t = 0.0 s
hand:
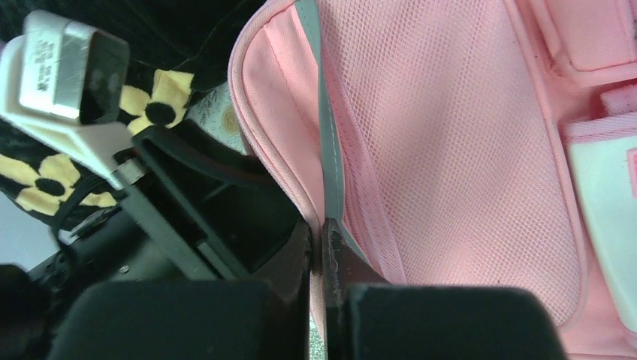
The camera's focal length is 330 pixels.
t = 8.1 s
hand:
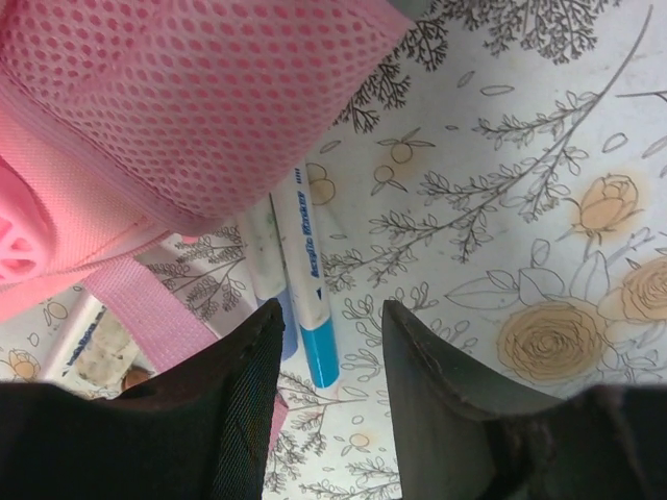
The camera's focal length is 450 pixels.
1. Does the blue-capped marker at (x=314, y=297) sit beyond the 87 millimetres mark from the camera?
yes
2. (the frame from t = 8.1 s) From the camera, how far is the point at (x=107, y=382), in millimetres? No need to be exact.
201 millimetres
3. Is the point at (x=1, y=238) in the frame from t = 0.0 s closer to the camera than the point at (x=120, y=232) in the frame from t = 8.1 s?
no
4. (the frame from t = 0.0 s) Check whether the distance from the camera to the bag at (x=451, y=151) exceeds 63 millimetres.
yes
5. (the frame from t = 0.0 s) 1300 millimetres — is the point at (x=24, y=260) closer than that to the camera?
yes
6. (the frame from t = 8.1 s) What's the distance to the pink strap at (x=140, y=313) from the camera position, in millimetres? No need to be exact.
164 millimetres
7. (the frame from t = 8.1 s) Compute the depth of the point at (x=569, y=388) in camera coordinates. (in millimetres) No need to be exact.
178 millimetres
